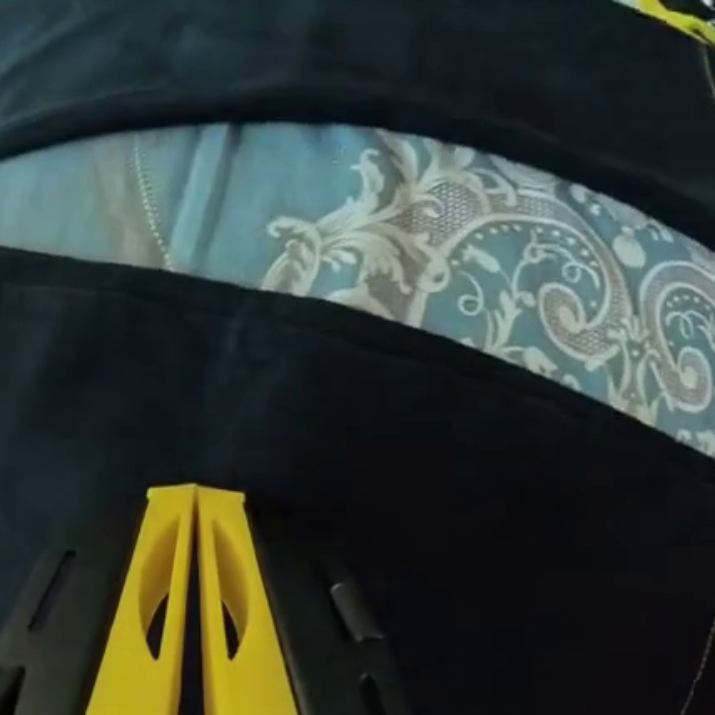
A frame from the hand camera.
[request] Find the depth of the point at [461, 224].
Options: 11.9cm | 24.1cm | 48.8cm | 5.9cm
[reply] 24.1cm
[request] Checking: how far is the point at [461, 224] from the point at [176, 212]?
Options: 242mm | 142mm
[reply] 142mm
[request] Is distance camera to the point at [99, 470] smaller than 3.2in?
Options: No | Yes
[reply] No
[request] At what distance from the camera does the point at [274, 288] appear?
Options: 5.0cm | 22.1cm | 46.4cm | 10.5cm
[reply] 22.1cm
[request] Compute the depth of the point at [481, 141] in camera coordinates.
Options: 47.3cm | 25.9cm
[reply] 25.9cm
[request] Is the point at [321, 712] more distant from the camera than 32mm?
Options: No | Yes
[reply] Yes
